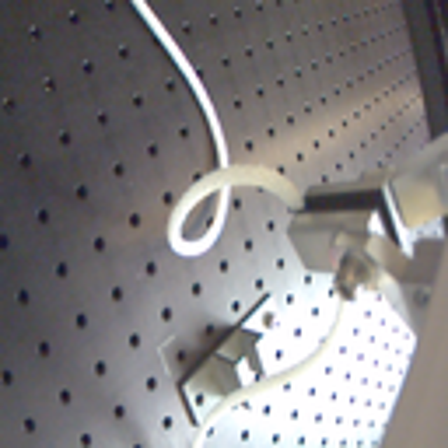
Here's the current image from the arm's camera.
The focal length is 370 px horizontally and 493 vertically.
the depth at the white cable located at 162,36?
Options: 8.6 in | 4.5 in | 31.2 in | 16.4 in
8.6 in
